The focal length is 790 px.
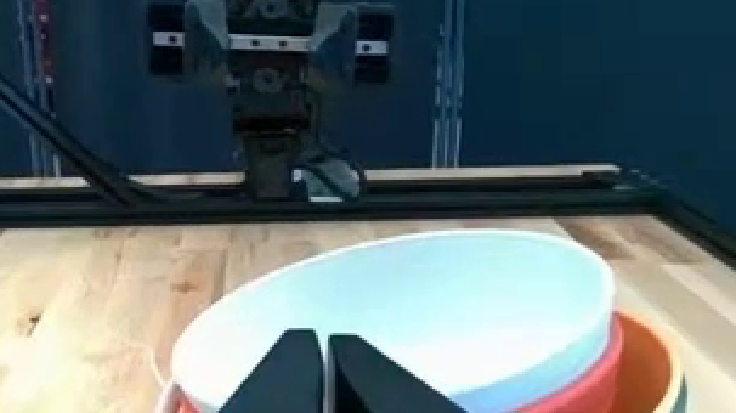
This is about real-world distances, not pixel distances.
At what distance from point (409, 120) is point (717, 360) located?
4.173 ft

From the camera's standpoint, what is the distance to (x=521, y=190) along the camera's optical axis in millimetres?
811

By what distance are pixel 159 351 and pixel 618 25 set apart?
4.689 ft

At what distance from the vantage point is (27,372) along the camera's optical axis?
1.540 ft

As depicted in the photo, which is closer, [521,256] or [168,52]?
[521,256]

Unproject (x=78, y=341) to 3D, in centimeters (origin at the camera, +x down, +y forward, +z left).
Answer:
(9.2, 51.2, 19.6)

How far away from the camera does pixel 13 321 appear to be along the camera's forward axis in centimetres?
53.7

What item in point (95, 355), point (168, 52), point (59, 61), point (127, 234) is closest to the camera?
point (95, 355)

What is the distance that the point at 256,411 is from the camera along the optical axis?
0.255 feet

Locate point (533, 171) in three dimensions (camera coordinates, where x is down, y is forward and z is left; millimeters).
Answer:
(-36, 868, -170)

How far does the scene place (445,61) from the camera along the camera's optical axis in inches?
67.48

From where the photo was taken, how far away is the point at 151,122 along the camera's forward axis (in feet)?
5.71

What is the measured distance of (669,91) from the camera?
1.74 metres

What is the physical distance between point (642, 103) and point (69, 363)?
1.50 metres

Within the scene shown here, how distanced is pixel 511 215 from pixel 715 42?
115.1cm

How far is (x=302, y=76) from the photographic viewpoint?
60.7cm

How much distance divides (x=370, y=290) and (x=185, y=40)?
334 mm

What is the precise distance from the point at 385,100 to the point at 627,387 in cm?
150.3

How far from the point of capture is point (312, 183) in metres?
0.79

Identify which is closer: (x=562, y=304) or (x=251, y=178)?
(x=562, y=304)

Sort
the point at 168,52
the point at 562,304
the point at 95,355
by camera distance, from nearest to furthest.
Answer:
the point at 562,304, the point at 95,355, the point at 168,52

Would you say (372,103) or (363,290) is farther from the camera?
(372,103)

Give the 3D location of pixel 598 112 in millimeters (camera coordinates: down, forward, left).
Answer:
(-193, 1748, -473)
